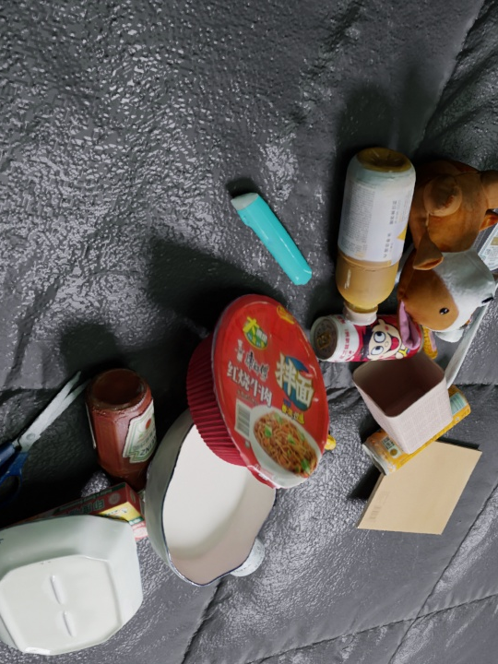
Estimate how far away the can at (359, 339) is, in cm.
96.7
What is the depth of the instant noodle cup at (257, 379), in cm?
84.2
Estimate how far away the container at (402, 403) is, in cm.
105.4
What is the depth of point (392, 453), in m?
1.10
